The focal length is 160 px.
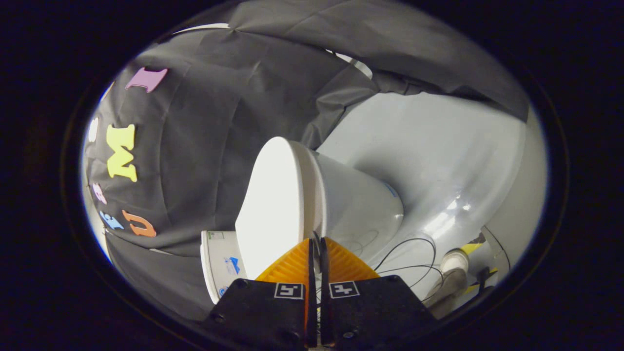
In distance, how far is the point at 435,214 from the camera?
0.265 meters

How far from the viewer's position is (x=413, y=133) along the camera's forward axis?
37.5 centimetres

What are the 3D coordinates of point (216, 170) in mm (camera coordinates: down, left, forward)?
(-52, 603, 806)

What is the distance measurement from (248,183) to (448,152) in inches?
41.77

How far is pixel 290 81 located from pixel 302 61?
143mm

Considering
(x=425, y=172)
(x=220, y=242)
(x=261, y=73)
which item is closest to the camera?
(x=425, y=172)

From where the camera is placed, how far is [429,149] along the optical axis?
1.055 feet

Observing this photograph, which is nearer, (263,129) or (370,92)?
(370,92)

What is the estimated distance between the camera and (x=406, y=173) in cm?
37.2

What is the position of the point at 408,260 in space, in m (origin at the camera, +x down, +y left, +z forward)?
(0.214, -0.208, 0.261)

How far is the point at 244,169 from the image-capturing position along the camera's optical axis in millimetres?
923

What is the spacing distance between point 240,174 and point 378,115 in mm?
859

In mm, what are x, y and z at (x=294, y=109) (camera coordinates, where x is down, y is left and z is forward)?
(-450, 127, 815)

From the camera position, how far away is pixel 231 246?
1.567 feet

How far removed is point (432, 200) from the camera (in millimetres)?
284

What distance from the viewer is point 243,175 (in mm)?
937

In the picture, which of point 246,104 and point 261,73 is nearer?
point 261,73

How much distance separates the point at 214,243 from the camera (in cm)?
44.7

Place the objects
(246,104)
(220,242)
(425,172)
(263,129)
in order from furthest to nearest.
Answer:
1. (263,129)
2. (246,104)
3. (220,242)
4. (425,172)

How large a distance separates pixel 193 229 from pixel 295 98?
1.283 m

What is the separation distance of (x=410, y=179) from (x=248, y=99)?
32.88 inches

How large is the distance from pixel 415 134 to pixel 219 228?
1388mm
